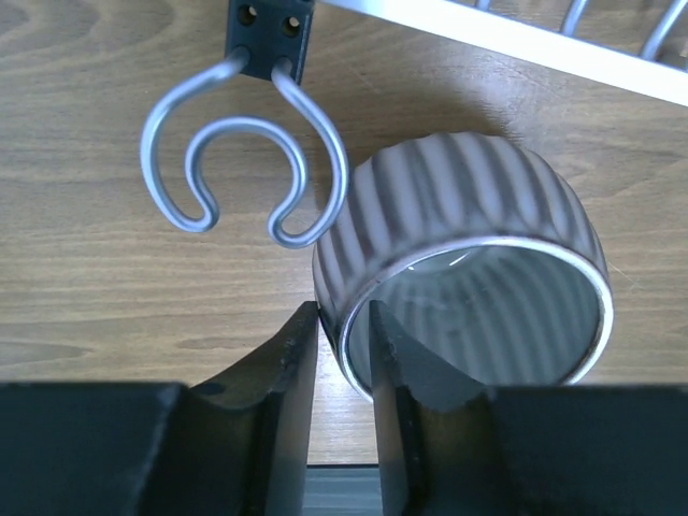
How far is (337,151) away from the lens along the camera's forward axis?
0.323 ft

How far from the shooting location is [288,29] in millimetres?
89

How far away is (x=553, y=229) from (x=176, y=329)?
0.637 feet

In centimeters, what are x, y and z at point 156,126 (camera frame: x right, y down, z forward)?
(-4.1, -2.9, 9.1)

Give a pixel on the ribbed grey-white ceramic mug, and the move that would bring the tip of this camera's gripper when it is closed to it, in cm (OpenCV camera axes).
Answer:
(462, 210), offset (3.3, -3.0, -3.9)

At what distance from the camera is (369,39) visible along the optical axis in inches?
5.77

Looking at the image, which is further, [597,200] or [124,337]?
[124,337]

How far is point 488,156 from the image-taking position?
12.3 cm

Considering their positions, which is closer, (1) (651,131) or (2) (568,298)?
(2) (568,298)

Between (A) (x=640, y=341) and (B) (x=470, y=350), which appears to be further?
(A) (x=640, y=341)

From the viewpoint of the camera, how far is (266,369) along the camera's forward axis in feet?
0.28

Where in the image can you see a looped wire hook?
[244,128]

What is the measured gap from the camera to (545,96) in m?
0.16

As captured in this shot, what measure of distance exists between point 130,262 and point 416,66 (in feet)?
0.51

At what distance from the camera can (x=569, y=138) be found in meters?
0.17

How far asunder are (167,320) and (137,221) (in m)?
0.06

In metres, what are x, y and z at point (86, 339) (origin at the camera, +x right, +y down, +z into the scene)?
(-0.144, 0.046, 0.231)

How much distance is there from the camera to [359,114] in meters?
0.16

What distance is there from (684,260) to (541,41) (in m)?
0.19
